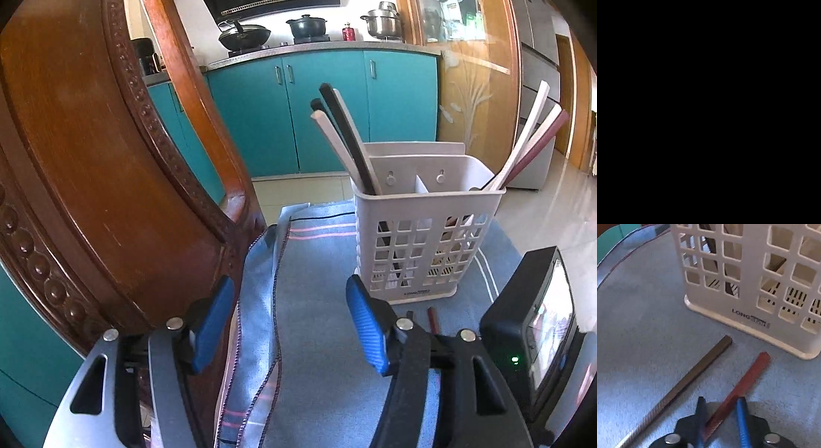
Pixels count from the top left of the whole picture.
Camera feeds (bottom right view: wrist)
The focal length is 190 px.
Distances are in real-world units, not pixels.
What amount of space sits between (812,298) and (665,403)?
0.103 m

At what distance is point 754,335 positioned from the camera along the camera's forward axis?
0.431 ft

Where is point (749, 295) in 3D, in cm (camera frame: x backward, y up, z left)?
(-11.0, 2.5, -2.4)

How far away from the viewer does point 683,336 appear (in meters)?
0.138

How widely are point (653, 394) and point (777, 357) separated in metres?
0.088

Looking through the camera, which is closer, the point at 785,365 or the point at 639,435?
the point at 639,435

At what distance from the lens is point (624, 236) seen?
0.724ft

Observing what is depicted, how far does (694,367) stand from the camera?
12.2 cm

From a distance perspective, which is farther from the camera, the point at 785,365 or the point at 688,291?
the point at 688,291

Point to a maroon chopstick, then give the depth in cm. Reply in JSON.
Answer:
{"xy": [740, 386], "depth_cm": 11.2}

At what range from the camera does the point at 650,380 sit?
0.389 feet

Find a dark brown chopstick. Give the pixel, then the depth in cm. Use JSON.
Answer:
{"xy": [683, 386], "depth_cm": 11.4}

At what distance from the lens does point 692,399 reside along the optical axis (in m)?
0.111

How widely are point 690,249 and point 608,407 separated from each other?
0.376 feet

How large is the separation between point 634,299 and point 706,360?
91 millimetres

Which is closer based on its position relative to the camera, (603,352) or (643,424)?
(643,424)

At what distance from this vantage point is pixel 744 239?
8.2 centimetres

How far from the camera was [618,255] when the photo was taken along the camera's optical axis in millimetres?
198

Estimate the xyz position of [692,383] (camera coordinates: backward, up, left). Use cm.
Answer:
(-11.7, -3.0, 1.1)
